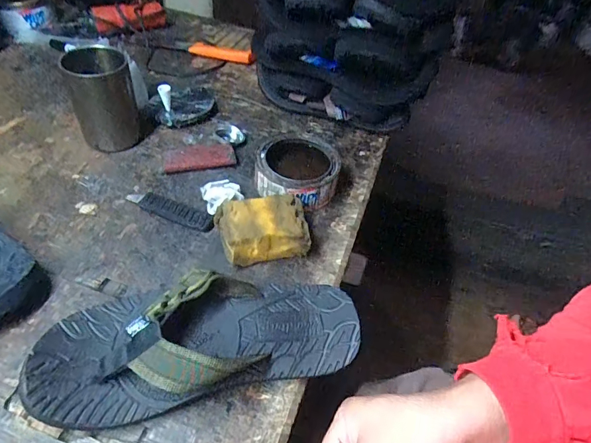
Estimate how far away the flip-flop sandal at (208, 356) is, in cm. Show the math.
Opposite edges: (17, 388), (353, 302)
True size ≈ 29.4 cm
Size in pixels = √((353 - 17)² + (388 - 302)²) = 347 px
Focal length ≈ 400 px
Distance = focal length × true size / size in pixels = 400 × 29.4 / 347 = 33.9 cm
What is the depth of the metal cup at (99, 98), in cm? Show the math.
Opposite edges: (87, 45), (121, 151)
True size ≈ 14.0 cm
Size in pixels = √((121 - 87)² + (151 - 45)²) = 111 px
Distance = focal length × true size / size in pixels = 400 × 14.0 / 111 = 50.5 cm
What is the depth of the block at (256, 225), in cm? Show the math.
Opposite edges: (220, 238), (307, 222)
True size ≈ 9.6 cm
Size in pixels = √((307 - 220)² + (238 - 222)²) = 88 px
Distance = focal length × true size / size in pixels = 400 × 9.6 / 88 = 43.6 cm
